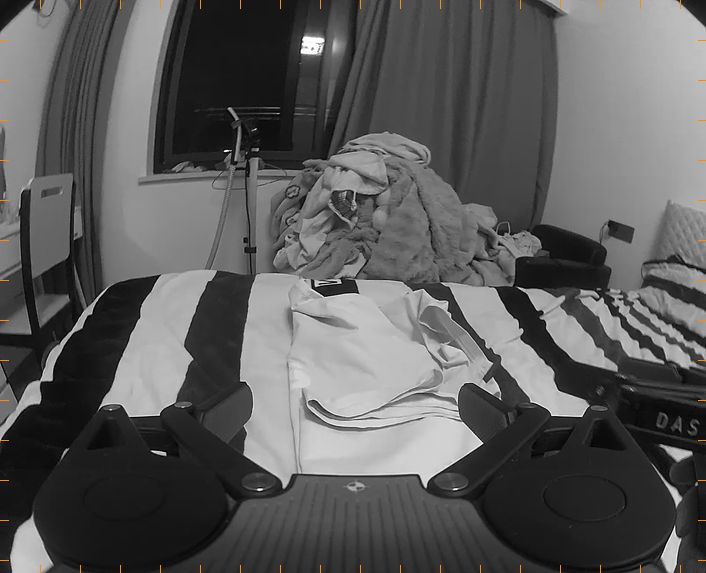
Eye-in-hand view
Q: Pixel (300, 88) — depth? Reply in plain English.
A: From the viewpoint of this photo, pixel (300, 88) is 1.47 meters away.
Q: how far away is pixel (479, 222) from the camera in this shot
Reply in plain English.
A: The depth at pixel (479, 222) is 1.35 meters.
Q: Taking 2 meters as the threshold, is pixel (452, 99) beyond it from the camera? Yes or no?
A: no
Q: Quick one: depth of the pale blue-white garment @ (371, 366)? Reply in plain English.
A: The camera sees the pale blue-white garment @ (371, 366) at a depth of 0.40 meters.
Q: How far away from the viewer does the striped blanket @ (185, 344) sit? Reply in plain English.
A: The estimated depth of the striped blanket @ (185, 344) from the camera is 0.40 meters.
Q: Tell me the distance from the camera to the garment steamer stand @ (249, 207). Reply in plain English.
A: From where the picture was taken, the garment steamer stand @ (249, 207) is about 1.25 meters away.
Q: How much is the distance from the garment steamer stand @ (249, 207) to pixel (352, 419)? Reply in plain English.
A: From the garment steamer stand @ (249, 207) to pixel (352, 419) it is 1.14 meters.
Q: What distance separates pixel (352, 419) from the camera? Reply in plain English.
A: The image puts pixel (352, 419) at a depth of 0.32 meters.
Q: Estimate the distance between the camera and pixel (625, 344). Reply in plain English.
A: The distance from the camera to pixel (625, 344) comes out to 0.57 meters.
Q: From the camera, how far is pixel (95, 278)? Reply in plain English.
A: Pixel (95, 278) has a depth from the camera of 1.37 meters.
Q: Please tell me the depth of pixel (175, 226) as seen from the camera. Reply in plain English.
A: From the viewpoint of this photo, pixel (175, 226) is 1.48 meters away.
